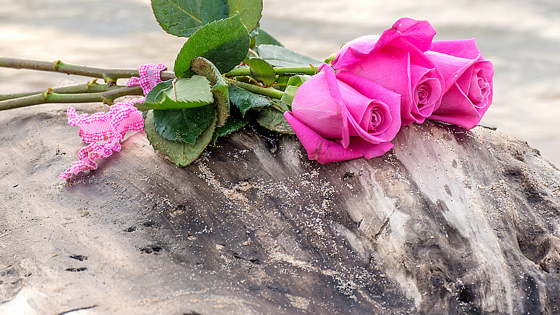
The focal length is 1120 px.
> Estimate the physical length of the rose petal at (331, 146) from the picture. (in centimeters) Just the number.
5.2
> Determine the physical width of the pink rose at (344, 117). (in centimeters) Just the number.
6.0
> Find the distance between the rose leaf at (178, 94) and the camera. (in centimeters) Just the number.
58.6
